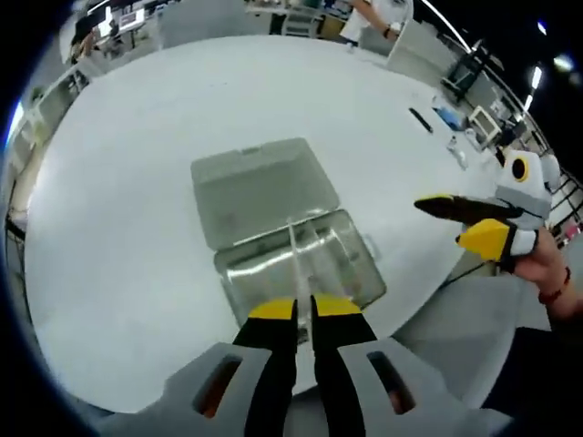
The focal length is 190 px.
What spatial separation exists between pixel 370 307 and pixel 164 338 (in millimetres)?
275

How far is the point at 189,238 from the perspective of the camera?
0.22m

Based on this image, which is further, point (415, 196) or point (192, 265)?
point (415, 196)

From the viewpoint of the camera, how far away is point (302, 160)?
0.860 ft

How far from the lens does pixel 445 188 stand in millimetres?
391

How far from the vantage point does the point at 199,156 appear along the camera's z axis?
0.27 meters

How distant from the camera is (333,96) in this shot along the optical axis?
0.44 meters

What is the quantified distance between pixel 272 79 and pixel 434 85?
1358 millimetres

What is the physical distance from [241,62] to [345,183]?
51.5 centimetres

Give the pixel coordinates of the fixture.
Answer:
[301,279]

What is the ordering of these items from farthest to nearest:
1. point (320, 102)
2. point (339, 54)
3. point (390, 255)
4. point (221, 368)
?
point (339, 54) → point (320, 102) → point (390, 255) → point (221, 368)

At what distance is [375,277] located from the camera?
0.20 meters

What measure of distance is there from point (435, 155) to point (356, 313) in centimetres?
56.6

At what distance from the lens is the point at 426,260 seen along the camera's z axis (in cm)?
28.4

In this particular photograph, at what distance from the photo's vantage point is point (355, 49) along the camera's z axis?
833 mm

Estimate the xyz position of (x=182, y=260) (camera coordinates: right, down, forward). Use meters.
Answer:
(-0.146, 0.061, 0.205)

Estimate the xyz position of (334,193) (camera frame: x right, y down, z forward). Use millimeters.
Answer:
(46, -24, 248)

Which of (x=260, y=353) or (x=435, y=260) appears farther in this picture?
(x=435, y=260)
